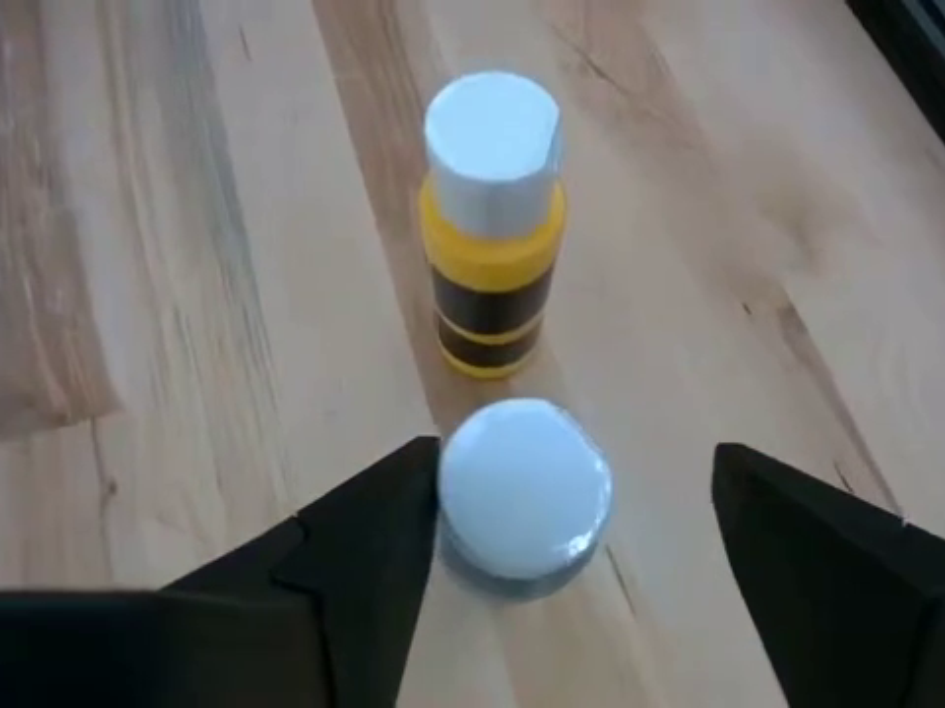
If you want to line up with the yellow bottle near x=489, y=244, is it a left or a right move? Use a full sentence. -> Relative to the gripper, the yellow bottle near x=489, y=244 is on the left.
Is the gripper currently to the right of the small white-capped bottle near x=520, y=488, so that it must move left? -> Yes
